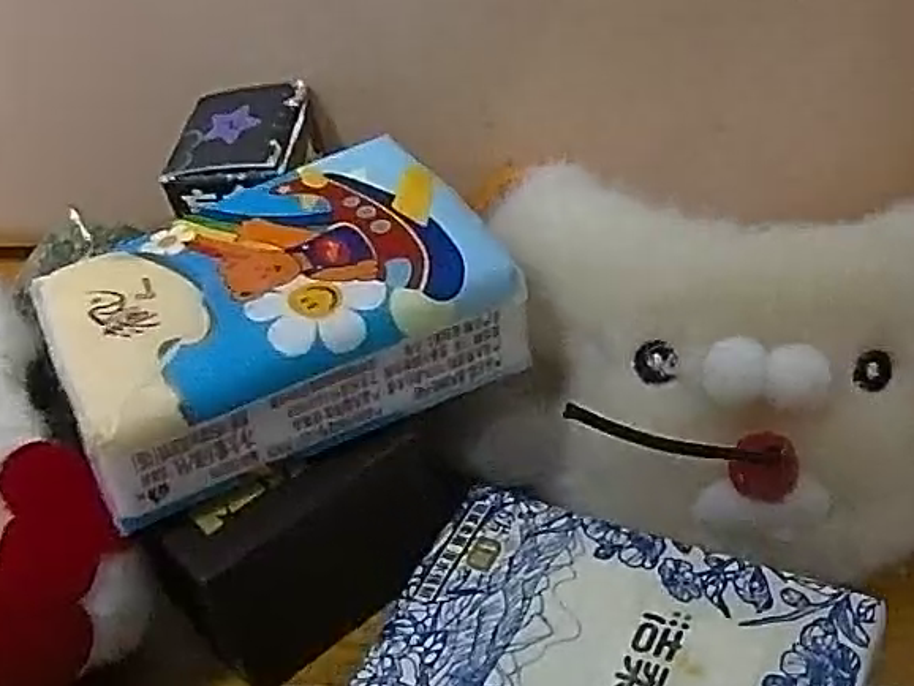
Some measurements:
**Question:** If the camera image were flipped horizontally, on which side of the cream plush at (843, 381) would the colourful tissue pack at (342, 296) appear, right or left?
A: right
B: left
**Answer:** A

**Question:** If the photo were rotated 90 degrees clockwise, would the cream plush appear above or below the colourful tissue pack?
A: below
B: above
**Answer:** A

